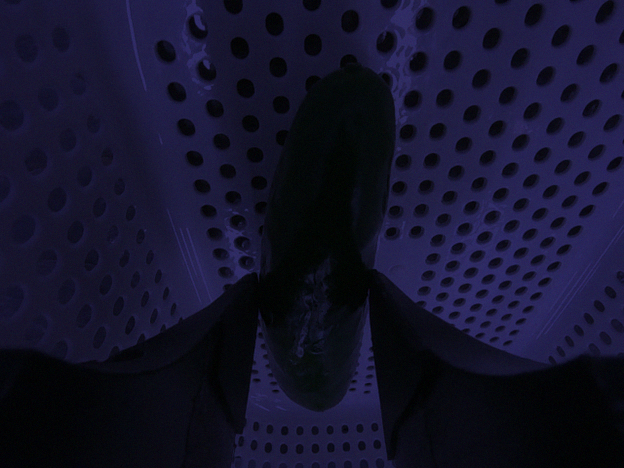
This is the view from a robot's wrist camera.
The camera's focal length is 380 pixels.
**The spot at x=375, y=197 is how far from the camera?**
About 0.111 m

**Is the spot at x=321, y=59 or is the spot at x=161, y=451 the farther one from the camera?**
The spot at x=321, y=59

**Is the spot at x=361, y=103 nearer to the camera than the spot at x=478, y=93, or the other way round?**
The spot at x=361, y=103

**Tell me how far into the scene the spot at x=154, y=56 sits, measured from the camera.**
About 0.110 m

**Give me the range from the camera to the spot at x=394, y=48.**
About 0.113 m

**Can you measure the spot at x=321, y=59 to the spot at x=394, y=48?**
About 0.022 m

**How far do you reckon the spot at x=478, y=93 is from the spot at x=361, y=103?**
About 0.051 m

